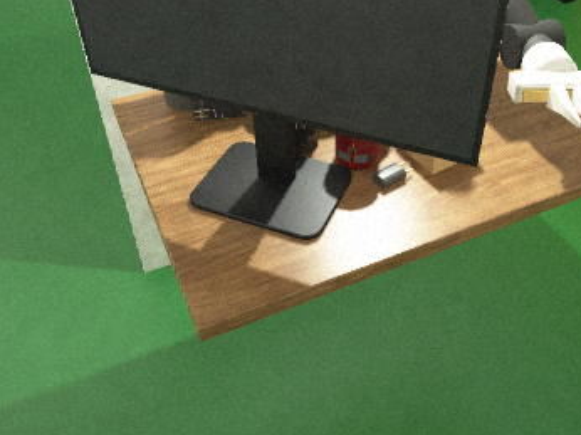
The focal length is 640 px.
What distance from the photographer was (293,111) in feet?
2.925

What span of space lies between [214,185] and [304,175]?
5.64 inches

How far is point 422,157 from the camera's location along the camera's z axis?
3.404ft

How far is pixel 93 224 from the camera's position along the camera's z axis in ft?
7.163

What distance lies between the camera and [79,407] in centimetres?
171.5

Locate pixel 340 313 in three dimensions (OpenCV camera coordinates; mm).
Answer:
(144, 273, 1879)

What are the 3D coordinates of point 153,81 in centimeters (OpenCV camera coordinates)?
(-20.5, -20.5, 96.9)

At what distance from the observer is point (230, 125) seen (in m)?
1.150

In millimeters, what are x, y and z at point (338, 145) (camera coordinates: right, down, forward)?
(77, -116, 1029)

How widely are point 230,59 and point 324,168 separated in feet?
0.831

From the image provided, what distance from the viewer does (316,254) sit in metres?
0.921

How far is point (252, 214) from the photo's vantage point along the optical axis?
38.20 inches

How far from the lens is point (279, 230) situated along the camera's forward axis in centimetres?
94.7

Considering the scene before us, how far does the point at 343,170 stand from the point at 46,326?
1216 mm

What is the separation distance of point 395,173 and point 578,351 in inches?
41.68

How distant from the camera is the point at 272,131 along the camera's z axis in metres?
0.948
